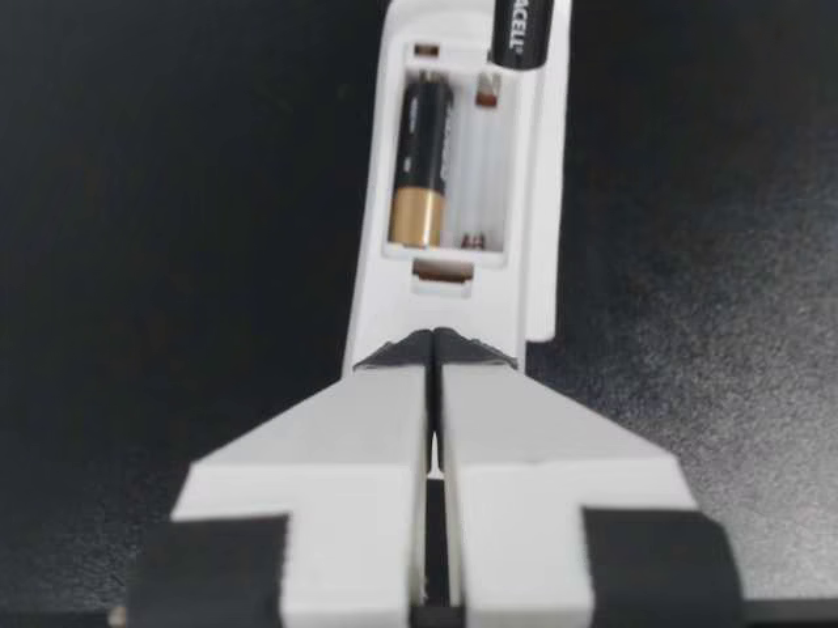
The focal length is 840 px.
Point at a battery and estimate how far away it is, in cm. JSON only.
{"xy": [423, 156], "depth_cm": 20.9}
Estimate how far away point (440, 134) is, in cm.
21.4
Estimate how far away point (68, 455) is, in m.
0.226
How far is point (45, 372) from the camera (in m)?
0.230
